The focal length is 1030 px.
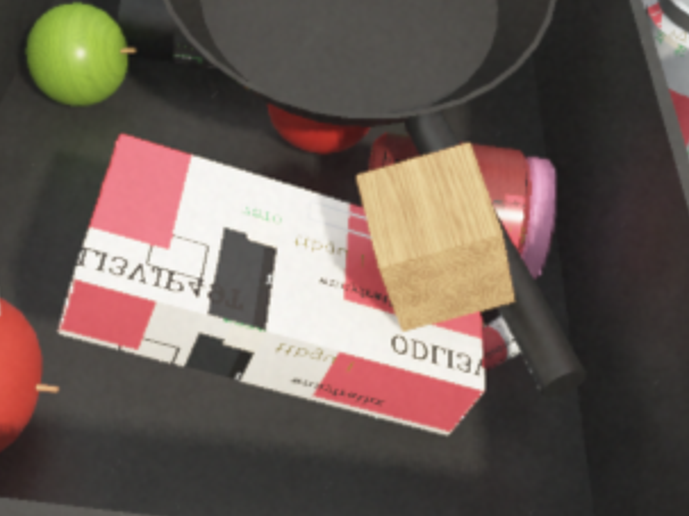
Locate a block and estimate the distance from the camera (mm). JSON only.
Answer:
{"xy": [435, 237], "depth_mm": 428}

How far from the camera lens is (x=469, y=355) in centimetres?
47.4

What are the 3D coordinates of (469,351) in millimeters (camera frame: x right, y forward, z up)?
(58, 476, -43)

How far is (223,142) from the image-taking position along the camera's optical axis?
27.73 inches

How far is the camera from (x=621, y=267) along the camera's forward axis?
0.535m

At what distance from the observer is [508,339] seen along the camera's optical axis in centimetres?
53.7

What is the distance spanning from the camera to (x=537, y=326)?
1.550 ft

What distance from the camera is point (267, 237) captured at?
47.5 cm

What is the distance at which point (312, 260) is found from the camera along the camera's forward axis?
477 mm

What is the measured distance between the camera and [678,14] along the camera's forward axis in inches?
24.30

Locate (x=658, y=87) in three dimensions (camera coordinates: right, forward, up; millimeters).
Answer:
(159, 517, 87)

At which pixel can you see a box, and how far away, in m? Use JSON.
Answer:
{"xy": [260, 292], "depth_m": 0.453}
